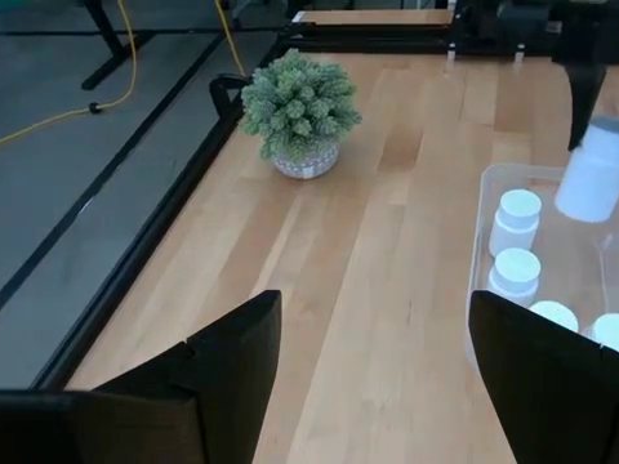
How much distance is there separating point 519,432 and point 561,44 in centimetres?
29.1

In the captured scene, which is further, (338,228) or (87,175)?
(87,175)

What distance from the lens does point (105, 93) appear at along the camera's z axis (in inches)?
114.83

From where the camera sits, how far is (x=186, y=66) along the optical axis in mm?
3016

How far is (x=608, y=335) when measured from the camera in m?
0.30

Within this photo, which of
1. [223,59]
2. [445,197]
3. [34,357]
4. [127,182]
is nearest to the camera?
[445,197]

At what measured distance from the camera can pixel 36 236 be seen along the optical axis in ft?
6.67

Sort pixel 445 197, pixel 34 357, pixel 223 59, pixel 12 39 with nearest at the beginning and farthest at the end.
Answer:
pixel 445 197
pixel 34 357
pixel 223 59
pixel 12 39

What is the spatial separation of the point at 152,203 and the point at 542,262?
192.5 centimetres

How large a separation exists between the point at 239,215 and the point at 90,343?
22.6cm

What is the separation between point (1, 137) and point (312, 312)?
311.4 cm

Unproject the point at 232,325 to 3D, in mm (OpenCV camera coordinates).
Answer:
(-15, 19, 83)

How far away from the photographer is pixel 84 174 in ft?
7.63

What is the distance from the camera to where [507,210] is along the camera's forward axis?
0.39 m

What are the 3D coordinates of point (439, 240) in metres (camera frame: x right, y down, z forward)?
(0.150, 0.010, 0.475)

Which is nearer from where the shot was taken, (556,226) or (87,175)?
(556,226)

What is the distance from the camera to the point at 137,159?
2.34 meters

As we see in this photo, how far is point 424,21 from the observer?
0.81 meters

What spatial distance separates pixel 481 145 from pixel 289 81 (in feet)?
0.92

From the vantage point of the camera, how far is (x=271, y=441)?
364mm

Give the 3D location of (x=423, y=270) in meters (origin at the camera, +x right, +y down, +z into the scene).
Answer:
(0.125, 0.042, 0.452)

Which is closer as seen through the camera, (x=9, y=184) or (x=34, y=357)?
(x=34, y=357)

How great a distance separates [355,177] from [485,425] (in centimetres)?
33.8
